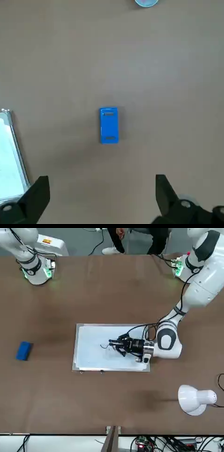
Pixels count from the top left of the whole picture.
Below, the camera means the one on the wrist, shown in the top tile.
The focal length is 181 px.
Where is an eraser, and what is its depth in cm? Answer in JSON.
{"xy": [109, 124], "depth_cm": 53.8}
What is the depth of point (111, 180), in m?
0.593
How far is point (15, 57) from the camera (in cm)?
55.4
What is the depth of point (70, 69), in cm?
55.5
